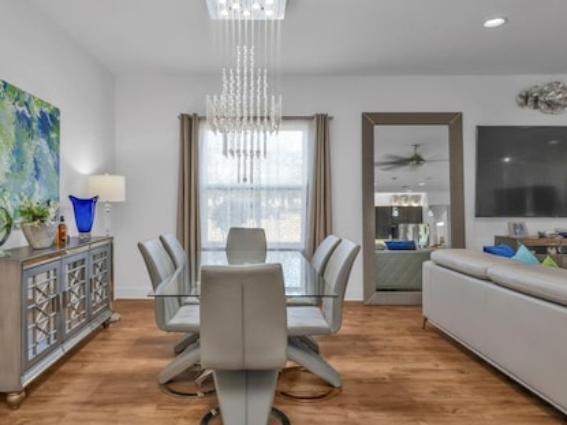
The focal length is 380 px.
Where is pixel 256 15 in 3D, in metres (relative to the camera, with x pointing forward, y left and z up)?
(3.00, 0.23, 1.56)

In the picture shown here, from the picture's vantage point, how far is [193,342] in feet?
9.03

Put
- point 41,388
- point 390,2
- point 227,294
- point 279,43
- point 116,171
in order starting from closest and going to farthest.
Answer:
1. point 227,294
2. point 41,388
3. point 390,2
4. point 279,43
5. point 116,171

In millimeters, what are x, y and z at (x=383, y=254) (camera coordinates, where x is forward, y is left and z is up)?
(4665, -1174, -509)

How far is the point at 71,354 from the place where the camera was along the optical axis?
281 centimetres

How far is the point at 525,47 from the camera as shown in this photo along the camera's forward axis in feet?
13.1

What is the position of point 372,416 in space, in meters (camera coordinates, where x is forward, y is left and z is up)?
(2.13, -0.48, -1.12)

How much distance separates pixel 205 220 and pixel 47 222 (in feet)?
7.12

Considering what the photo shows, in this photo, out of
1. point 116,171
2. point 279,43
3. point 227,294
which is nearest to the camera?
point 227,294

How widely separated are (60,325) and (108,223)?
1.62 metres

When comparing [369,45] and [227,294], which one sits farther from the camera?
[369,45]

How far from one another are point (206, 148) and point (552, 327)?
3.68 m

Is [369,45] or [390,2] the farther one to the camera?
[369,45]

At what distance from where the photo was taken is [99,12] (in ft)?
9.85

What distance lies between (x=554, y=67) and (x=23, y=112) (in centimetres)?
543

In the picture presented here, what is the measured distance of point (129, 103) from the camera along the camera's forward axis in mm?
4521

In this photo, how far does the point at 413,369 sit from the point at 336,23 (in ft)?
9.32

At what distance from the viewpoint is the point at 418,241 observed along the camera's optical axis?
4.69 m

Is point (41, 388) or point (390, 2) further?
point (390, 2)

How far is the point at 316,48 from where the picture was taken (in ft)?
12.6

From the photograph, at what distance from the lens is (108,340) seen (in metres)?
3.11

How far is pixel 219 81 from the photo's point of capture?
458cm

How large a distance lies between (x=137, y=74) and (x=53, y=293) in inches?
120
